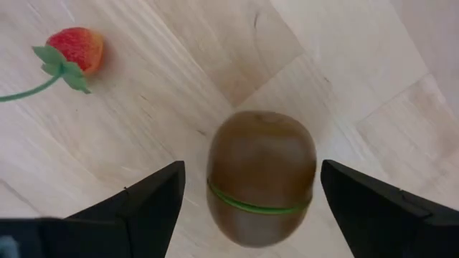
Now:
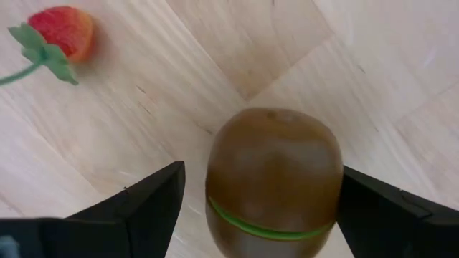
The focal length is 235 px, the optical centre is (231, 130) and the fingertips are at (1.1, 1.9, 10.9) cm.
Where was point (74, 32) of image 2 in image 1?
[89, 50]
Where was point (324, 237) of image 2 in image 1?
[303, 211]
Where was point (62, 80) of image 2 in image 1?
[74, 89]
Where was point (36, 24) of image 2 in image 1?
[57, 44]
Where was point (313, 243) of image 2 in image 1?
[294, 216]
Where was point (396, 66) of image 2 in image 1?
[354, 78]
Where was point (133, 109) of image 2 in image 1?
[136, 113]
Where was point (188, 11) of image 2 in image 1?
[186, 34]
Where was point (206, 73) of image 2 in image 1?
[199, 84]
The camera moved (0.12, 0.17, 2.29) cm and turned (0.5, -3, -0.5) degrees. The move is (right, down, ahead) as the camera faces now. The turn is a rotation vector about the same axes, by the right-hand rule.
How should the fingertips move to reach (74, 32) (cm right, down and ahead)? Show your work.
Same point in image 1: (89, 50)
Lens distortion: small
With the camera's turn undone = (89, 50) rotated by (-0.5, 3, 0.5) degrees = (106, 53)
Disparity in x = 106 - 74 = 32 px
Pixels from centre = 106 - 231 = -125 px
Depth = (focal length · move right - pixels from centre · move ahead) / disparity = (235 · 0.12 - (-125) · 2.29) / 32 = (28.2 - (-286.25)) / 32 = 314.45 / 32 = 9.8 cm
Right of the camera = (x - centre x) · depth / focal length = (74 - 231) · 9.8 / 235 = -6.5 cm
Down from the camera = (y - centre y) · depth / focal length = (32 - 130) · 9.8 / 235 = -4.1 cm
From the fingertips = (right, down, depth) - fingertips = (-6.5, -4.1, 9.8) - (1.1, 1.9, 10.9) = (-7.6, -6.0, -1.1) cm
Is that point where the fingertips would close? no
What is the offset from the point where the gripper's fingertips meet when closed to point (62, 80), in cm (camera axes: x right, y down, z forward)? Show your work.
Same point in image 1: (74, 89)
Lens distortion: small
With the camera's turn undone = (74, 89) rotated by (-0.5, 3, 0.5) degrees = (92, 91)
Disparity in x = 92 - 62 = 30 px
Pixels from centre = 92 - 231 = -139 px
Depth = (focal length · move right - pixels from centre · move ahead) / disparity = (235 · 0.12 - (-139) · 2.29) / 30 = (28.2 - (-318.31)) / 30 = 346.51 / 30 = 11.6 cm
Right of the camera = (x - centre x) · depth / focal length = (62 - 231) · 11.6 / 235 = -8.3 cm
Down from the camera = (y - centre y) · depth / focal length = (80 - 130) · 11.6 / 235 = -2.5 cm
From the fingertips = (right, down, depth) - fingertips = (-8.3, -2.5, 11.6) - (1.1, 1.9, 10.9) = (-9.4, -4.4, 0.7) cm
Is that point where the fingertips would close? no
